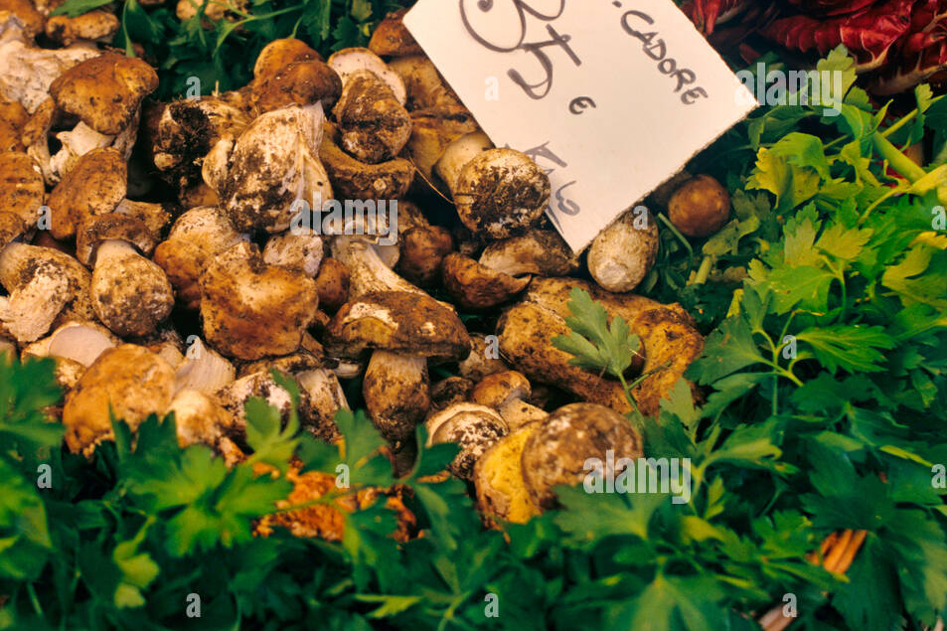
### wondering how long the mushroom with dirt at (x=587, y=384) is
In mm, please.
133

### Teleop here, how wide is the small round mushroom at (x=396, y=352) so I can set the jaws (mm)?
92

